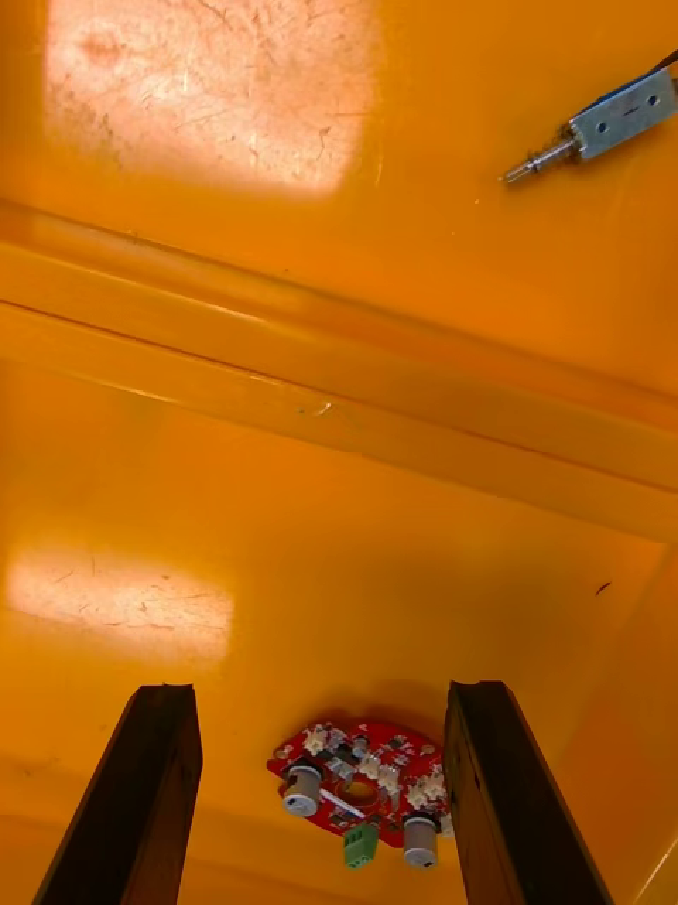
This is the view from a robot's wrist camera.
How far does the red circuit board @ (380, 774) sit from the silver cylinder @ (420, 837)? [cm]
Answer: Best guess: 4.1 centimeters.
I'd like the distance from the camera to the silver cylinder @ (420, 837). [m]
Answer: Approximately 0.260 meters.
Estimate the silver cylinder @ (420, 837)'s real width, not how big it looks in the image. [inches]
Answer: Best guess: 0.6 inches.
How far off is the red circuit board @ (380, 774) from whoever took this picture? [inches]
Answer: Roughly 10.0 inches.
